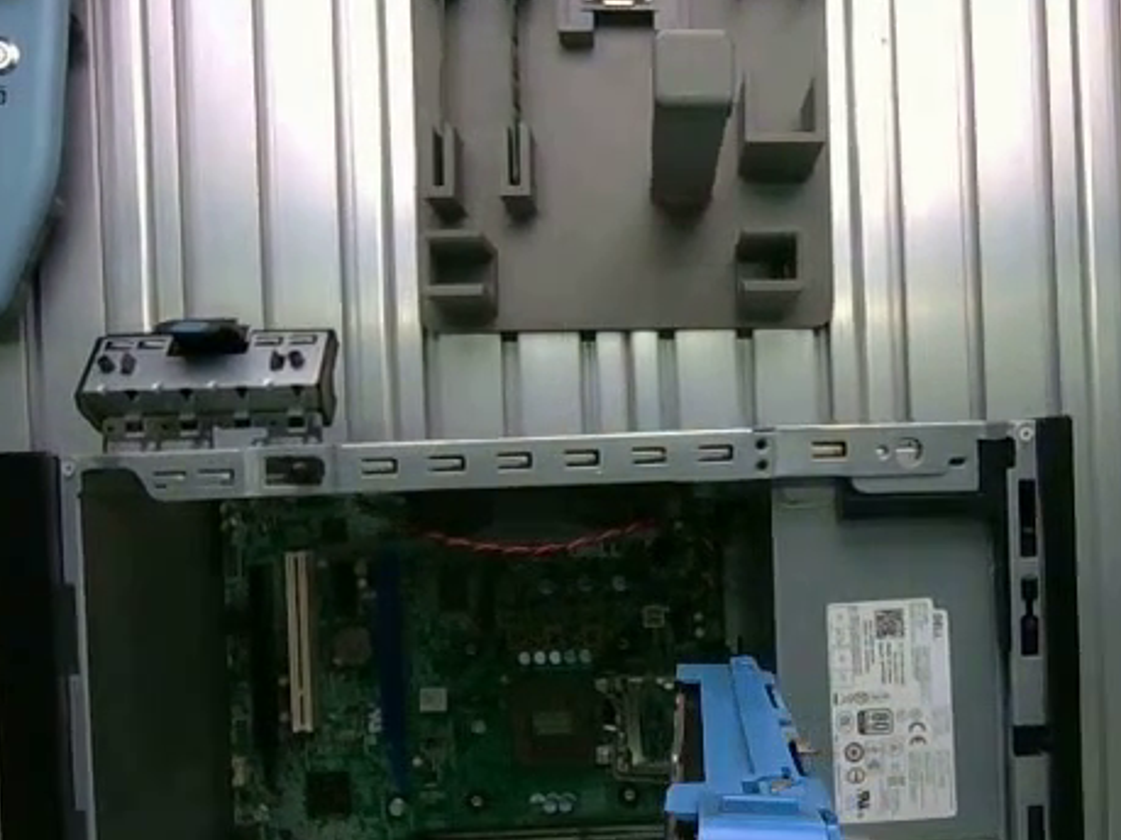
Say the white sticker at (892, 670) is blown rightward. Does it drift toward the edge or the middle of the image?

The edge.

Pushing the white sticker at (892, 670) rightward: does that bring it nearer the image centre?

No.

